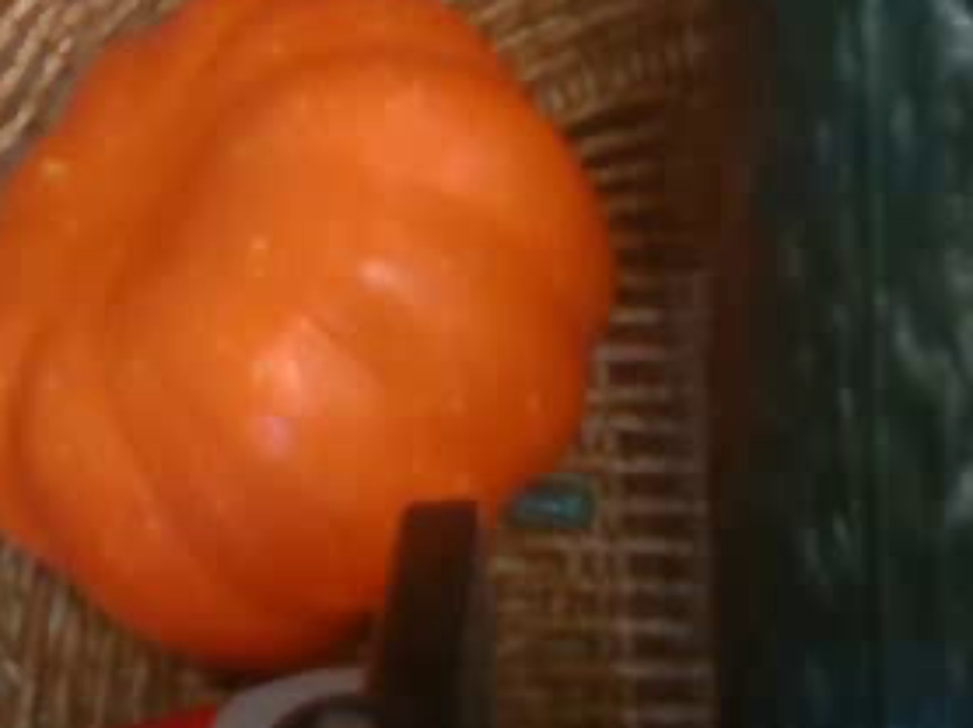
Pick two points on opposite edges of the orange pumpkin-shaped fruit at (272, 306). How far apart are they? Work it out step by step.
Actual size ≈ 7.1 cm
Opposite edges: (7, 533), (526, 90)
Size in the image = √((526 - 7)² + (533 - 90)²) = 682 px
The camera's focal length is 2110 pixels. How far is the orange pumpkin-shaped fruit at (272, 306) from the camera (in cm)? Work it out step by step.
Depth = focal length · actual size / size in the image = 2110 · 7.1 / 682 = 22.0 cm
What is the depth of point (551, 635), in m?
0.257
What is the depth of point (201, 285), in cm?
20.7
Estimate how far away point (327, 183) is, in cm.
21.2
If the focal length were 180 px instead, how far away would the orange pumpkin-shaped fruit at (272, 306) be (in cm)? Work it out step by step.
Depth = focal length · actual size / size in the image = 180 · 7.1 / 682 = 1.9 cm
